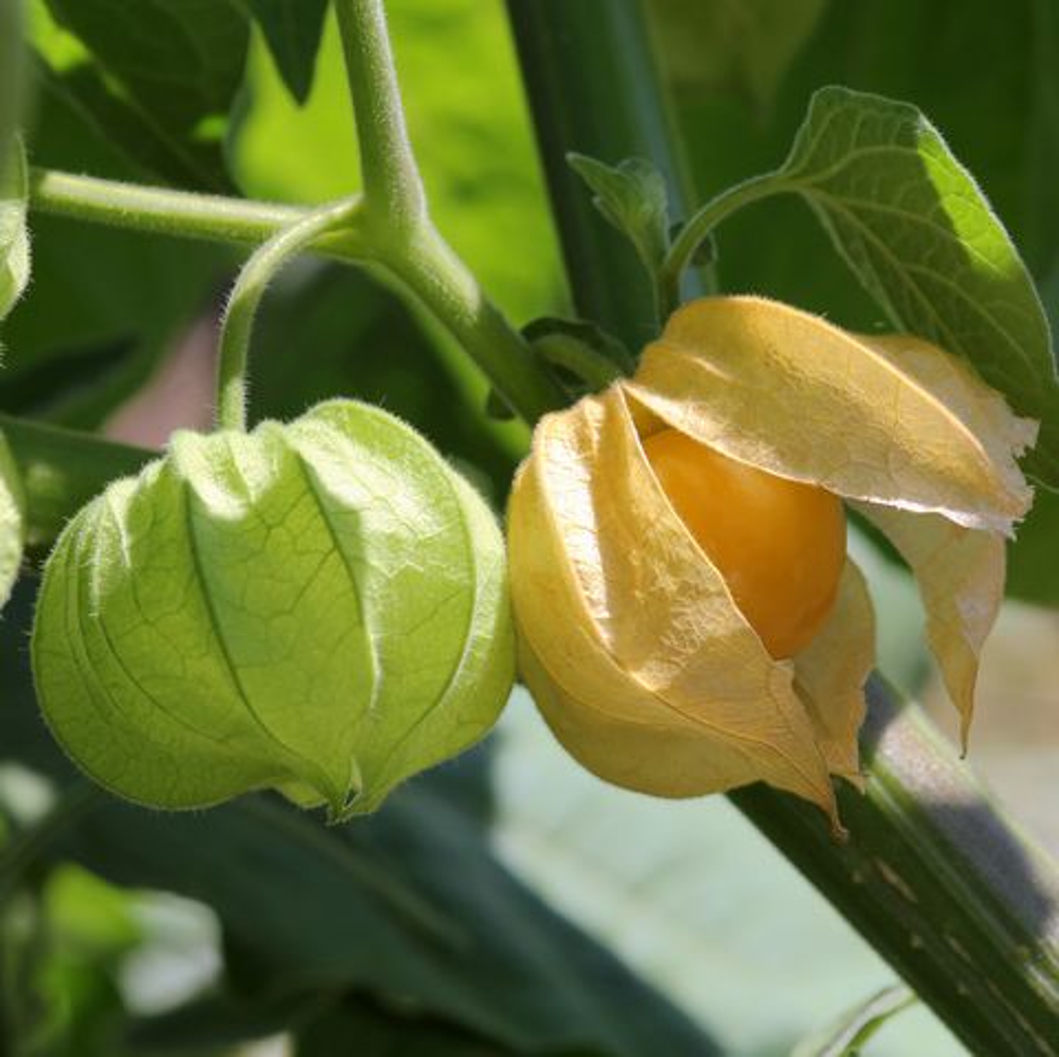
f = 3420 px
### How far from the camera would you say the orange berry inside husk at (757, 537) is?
8.7 inches

